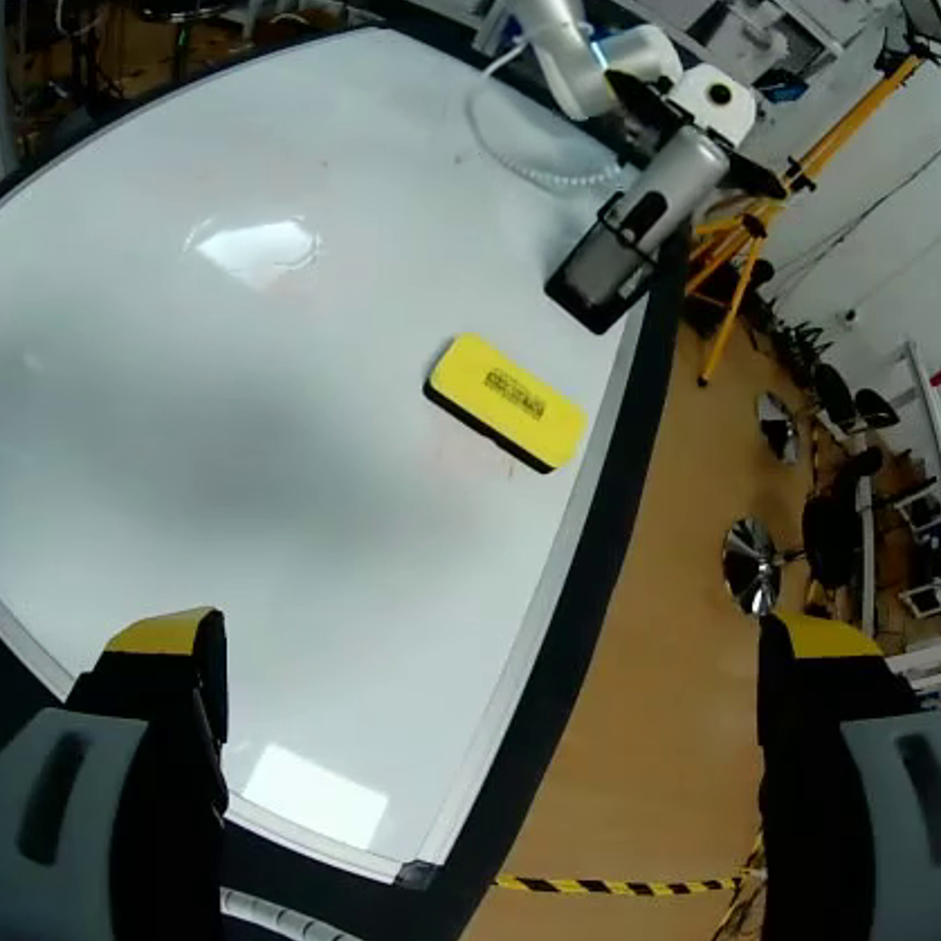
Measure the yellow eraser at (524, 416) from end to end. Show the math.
Real size ≈ 11.0 cm
Opposite edges: (440, 358), (573, 450)
Size in pixels = sqrt((573 - 440)^2 + (450 - 358)^2) = 162 px
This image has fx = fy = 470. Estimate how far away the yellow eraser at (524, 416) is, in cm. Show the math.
Distance = focal length * real size / size in pixels = 470 * 11.0 / 162 = 31.9 cm
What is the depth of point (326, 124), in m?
0.415
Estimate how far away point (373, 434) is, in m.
0.292
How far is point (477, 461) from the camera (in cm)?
31.5
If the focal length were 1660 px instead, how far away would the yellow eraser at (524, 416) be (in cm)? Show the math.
Distance = focal length * real size / size in pixels = 1660 * 11.0 / 162 = 112.7 cm
